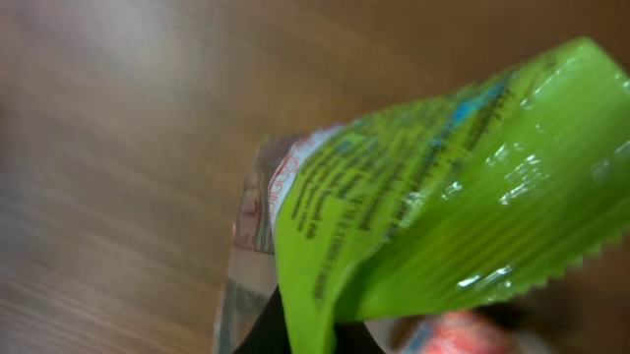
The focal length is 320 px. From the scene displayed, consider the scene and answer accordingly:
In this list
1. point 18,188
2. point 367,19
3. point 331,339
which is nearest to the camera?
point 331,339

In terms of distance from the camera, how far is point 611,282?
261 millimetres

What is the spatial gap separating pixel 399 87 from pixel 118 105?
0.214 metres

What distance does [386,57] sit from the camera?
0.237 meters

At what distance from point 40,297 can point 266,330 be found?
310 mm

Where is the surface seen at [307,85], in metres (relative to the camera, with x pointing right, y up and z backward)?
(-0.003, 0.068, -0.240)

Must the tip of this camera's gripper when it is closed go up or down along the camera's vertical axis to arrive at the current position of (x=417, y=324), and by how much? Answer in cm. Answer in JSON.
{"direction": "down", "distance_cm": 8.7}

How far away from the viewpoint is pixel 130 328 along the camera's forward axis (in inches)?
10.70

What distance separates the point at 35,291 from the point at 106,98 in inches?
6.93

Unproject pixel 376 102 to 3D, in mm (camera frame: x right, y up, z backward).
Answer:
(49, 55, -242)

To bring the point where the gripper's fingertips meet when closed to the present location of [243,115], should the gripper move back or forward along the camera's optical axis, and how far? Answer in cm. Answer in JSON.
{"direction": "forward", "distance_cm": 14.9}

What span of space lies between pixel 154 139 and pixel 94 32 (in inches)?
3.47

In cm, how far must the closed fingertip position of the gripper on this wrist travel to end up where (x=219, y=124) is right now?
18.2

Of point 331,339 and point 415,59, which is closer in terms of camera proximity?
point 331,339

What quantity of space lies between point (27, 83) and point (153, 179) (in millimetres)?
117

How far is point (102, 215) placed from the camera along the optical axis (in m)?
0.256

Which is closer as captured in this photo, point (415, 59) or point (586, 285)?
point (415, 59)

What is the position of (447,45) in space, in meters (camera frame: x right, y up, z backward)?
(0.100, 0.096, -0.235)

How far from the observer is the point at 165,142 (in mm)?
247

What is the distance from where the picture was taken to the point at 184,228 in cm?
25.7

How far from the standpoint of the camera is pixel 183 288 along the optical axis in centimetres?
26.6

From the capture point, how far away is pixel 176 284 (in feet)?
0.869

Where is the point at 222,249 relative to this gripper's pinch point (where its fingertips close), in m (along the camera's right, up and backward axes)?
(-0.073, -0.025, -0.165)

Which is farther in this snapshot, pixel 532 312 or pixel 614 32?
pixel 532 312

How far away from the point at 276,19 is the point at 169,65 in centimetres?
8.7

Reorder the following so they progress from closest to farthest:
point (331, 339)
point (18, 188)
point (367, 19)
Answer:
point (331, 339) → point (367, 19) → point (18, 188)

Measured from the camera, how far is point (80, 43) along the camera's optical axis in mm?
236
